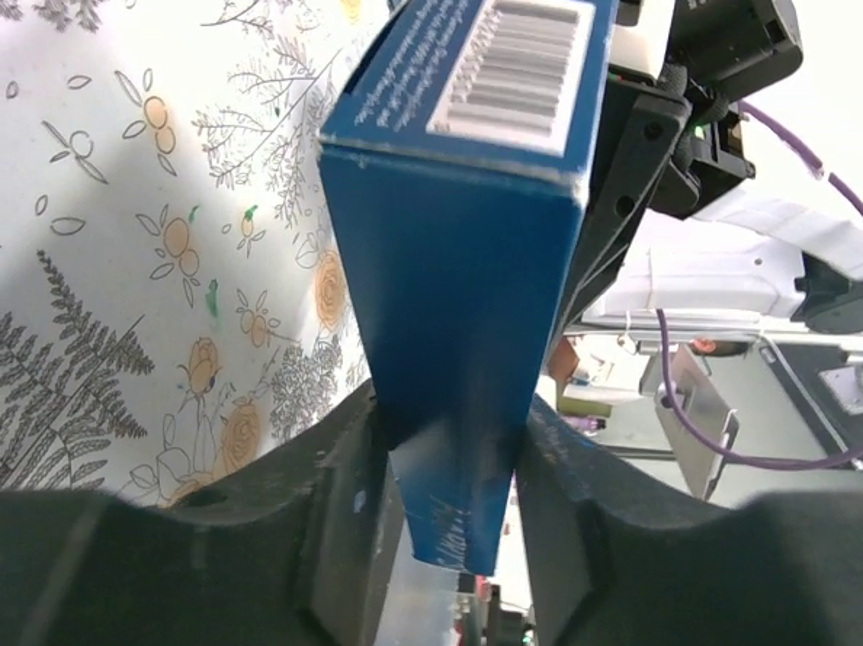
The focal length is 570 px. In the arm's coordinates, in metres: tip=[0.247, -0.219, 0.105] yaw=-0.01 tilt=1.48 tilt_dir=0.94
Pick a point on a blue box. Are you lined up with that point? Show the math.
Blue box: at (459, 132)
Where the gripper would land if lowered straight down: (141, 387)
Error right in the picture ~ -0.081 m, after correcting for the viewing angle (in raw pixels, the point is right of the landing spot)
Error up in the picture ~ 0.036 m
Picture right, in the arm's axes = (cos(yaw), sin(yaw)) = (cos(-0.01), sin(-0.01)) = (1.000, -0.010)
Picture up, in the arm's axes = (-sin(yaw), cos(yaw)) = (0.010, 1.000)
Move = error right * picture right + error up * picture up = -0.081 * (1.000, -0.010) + 0.036 * (0.010, 1.000) = (-0.081, 0.037) m
New position = tip + move = (0.247, -0.219) + (-0.081, 0.037) = (0.166, -0.182) m
Length of the move = sqrt((-0.081)**2 + 0.037**2) = 0.089 m
Lined up (within 0.02 m)? 0.089 >= 0.02, so no
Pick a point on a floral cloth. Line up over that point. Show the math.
Floral cloth: at (179, 336)
Where the gripper would land if lowered straight down: (141, 387)
Error right in the picture ~ 0.015 m
Error up in the picture ~ 0.016 m
Picture right, in the arm's axes = (cos(yaw), sin(yaw)) = (cos(-0.01), sin(-0.01)) = (1.000, -0.010)
Picture up, in the arm's axes = (-sin(yaw), cos(yaw)) = (0.010, 1.000)
Move = error right * picture right + error up * picture up = 0.015 * (1.000, -0.010) + 0.016 * (0.010, 1.000) = (0.015, 0.016) m
New position = tip + move = (0.247, -0.219) + (0.015, 0.016) = (0.262, -0.203) m
Length of the move = sqrt(0.015**2 + 0.016**2) = 0.022 m
Lined up to begin with (within 0.02 m)? 0.022 >= 0.02, so no
